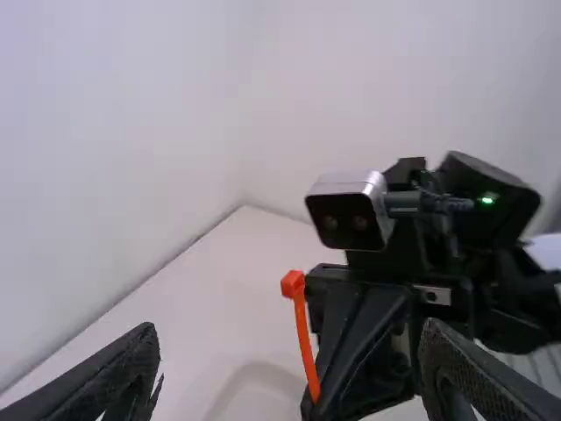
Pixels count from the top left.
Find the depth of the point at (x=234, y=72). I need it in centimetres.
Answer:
The depth is 82.5 cm.
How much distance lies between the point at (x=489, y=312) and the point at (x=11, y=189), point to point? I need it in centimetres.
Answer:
About 51.9 cm, straight-line.
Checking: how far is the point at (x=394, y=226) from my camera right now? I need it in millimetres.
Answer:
Around 200 mm.
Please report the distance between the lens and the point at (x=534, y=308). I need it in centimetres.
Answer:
Close to 25.5 cm.
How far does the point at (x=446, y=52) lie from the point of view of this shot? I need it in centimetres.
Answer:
The point at (x=446, y=52) sits about 75.1 cm away.
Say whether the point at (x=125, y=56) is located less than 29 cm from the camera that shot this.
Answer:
No.
